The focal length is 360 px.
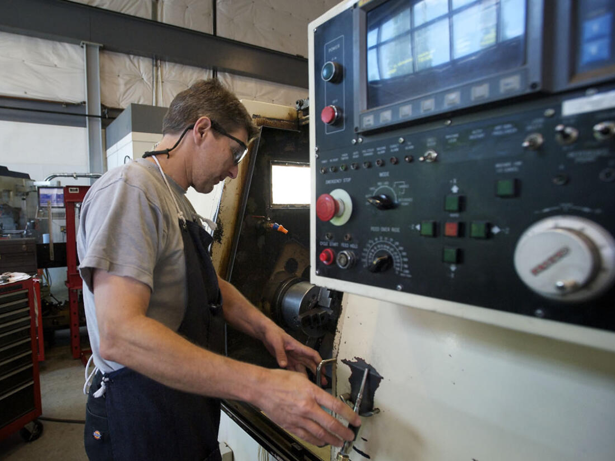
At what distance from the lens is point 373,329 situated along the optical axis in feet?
2.49

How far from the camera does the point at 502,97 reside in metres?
0.45

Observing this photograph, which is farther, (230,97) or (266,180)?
(266,180)

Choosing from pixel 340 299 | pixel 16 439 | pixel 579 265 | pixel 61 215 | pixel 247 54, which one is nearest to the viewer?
pixel 579 265

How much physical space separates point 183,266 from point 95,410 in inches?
18.1

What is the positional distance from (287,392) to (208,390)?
13 centimetres

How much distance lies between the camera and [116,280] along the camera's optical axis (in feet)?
2.09

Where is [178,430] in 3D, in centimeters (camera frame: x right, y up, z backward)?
(-30, -47, -84)

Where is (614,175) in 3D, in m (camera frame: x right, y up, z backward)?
(0.32, 0.06, -0.39)

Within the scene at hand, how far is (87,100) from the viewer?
11.3 feet

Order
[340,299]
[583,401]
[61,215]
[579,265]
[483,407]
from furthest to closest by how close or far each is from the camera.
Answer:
[61,215] → [340,299] → [483,407] → [583,401] → [579,265]

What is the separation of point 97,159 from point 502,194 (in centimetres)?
397

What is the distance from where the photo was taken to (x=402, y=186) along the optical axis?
0.57 meters

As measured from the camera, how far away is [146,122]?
2775 millimetres

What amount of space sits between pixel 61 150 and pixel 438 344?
13.1ft

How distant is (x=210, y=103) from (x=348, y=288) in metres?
0.67

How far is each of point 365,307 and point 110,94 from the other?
3841mm

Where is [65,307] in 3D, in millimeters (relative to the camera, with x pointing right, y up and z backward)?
(-2209, -706, -3209)

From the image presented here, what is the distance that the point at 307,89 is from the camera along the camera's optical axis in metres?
4.93

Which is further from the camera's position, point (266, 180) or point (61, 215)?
point (61, 215)

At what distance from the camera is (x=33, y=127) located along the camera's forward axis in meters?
3.33

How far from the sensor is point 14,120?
3252 mm

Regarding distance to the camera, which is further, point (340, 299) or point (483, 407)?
point (340, 299)
